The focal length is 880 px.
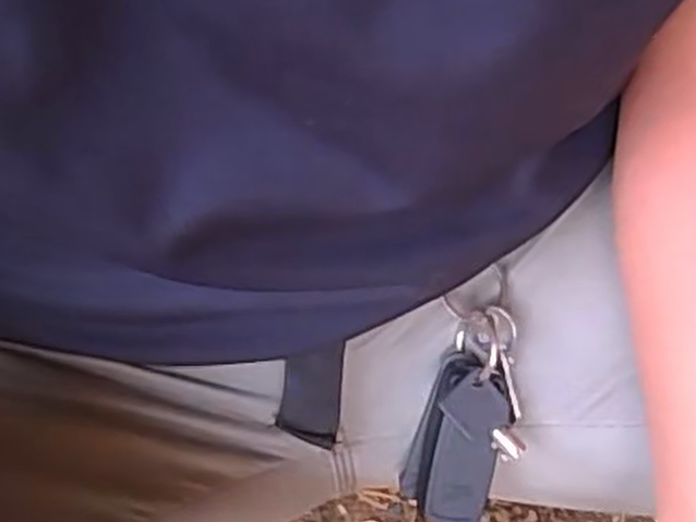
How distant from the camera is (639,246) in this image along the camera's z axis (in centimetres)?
32.7

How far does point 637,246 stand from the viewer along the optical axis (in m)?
0.328

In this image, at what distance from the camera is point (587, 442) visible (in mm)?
374

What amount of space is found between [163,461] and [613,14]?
0.230 metres

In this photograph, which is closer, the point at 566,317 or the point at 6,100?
the point at 6,100

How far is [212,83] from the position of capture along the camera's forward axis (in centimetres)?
22.0

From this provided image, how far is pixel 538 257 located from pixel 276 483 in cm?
14.6

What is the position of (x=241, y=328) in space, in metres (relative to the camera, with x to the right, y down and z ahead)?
(-0.039, 0.025, 0.319)

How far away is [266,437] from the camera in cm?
36.6

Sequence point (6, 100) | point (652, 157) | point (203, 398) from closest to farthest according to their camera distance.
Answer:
1. point (6, 100)
2. point (652, 157)
3. point (203, 398)

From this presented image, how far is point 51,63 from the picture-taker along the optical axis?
19.7 cm

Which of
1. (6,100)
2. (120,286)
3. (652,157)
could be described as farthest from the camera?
(652,157)

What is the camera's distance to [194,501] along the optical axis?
1.154 ft

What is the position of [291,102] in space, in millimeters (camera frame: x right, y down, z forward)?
(-15, -42, 230)

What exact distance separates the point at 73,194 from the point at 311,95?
67 mm

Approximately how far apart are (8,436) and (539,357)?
0.700ft

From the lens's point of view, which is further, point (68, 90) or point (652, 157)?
point (652, 157)

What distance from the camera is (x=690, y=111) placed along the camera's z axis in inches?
12.28

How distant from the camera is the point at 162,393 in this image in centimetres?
35.6

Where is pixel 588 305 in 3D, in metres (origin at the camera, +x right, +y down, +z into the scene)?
(0.099, 0.018, 0.373)

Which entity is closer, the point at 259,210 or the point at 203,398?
the point at 259,210

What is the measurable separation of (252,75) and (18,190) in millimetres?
66

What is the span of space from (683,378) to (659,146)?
3.19 inches
